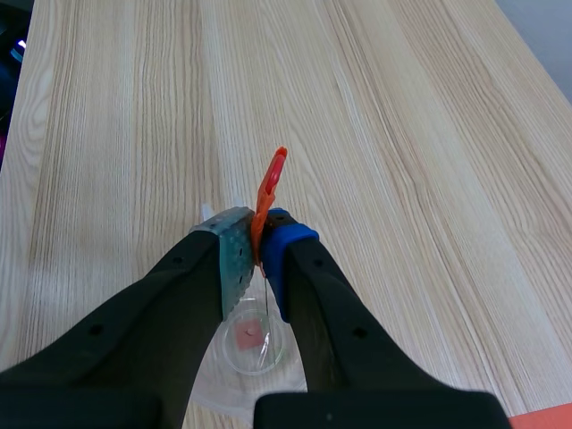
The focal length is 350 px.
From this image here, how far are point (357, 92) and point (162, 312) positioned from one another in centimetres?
36.2

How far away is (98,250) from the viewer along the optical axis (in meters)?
0.292

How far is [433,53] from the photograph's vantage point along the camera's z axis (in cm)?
42.0

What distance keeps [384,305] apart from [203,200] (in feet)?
0.593

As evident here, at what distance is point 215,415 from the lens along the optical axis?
242 mm

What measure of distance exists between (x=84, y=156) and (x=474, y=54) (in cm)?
45.4

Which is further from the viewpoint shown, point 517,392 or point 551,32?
point 551,32

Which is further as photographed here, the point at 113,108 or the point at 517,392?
the point at 113,108

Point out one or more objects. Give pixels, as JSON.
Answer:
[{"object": "clip", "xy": [268, 189]}]

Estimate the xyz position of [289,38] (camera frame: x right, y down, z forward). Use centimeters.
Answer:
(-0.3, -21.1, 42.2)

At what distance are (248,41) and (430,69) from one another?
0.713 feet

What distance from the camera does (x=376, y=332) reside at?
0.065 m

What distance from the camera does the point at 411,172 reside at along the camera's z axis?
1.117ft

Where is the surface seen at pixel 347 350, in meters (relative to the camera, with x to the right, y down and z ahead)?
(0.010, 0.024, 0.061)

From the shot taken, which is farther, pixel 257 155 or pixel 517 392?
pixel 257 155

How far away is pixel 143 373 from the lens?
0.224 ft

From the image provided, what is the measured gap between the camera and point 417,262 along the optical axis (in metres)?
0.299

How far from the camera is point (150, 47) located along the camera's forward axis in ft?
1.331
